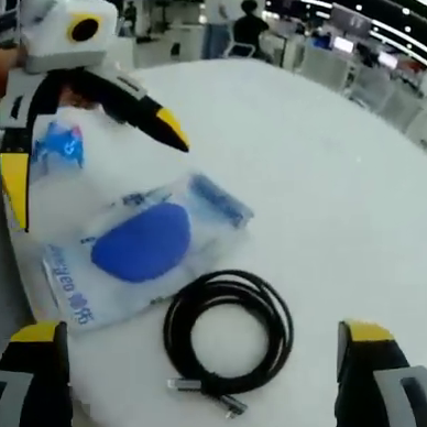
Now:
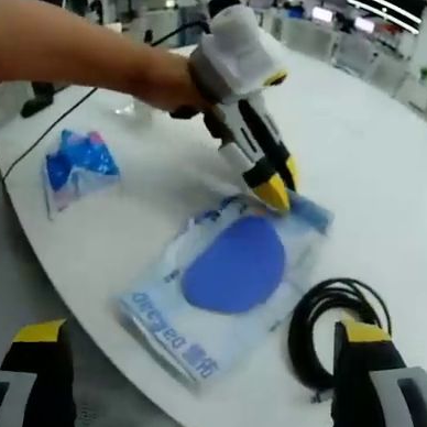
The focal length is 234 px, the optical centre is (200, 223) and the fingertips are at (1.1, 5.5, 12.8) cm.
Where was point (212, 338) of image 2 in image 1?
[98, 293]
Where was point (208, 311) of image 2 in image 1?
[106, 273]
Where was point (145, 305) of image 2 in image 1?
[57, 254]
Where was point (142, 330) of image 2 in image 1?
[46, 270]
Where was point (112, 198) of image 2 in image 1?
[71, 178]
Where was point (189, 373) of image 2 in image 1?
[70, 315]
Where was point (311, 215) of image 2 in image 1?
[228, 208]
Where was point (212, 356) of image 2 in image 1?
[91, 307]
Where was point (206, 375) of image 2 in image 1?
[82, 322]
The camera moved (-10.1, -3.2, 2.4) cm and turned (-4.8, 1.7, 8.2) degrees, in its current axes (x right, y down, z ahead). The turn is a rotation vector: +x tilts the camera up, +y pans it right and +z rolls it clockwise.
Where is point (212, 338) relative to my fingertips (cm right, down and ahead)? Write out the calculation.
Same point in image 1: (98, 293)
Lens distortion: too large to triangulate
Depth ≈ 17.9 cm
Right of the camera ≈ 1.0 cm
Down from the camera ≈ 9.6 cm
From the fingertips = (right, down, depth) - fingertips = (1.0, 9.6, 17.9) - (1.1, 5.5, 12.8) = (-0.1, 4.1, 5.1) cm
Would the fingertips close on that exact spot? no
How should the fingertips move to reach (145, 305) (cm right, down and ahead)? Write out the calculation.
Same point in image 1: (57, 254)
Lens distortion: too large to triangulate
Depth ≈ 17.8 cm
Right of the camera ≈ -4.4 cm
Down from the camera ≈ 6.6 cm
From the fingertips = (right, down, depth) - fingertips = (-4.4, 6.6, 17.8) - (1.1, 5.5, 12.8) = (-5.5, 1.1, 5.0) cm
Would the fingertips close on that exact spot? no
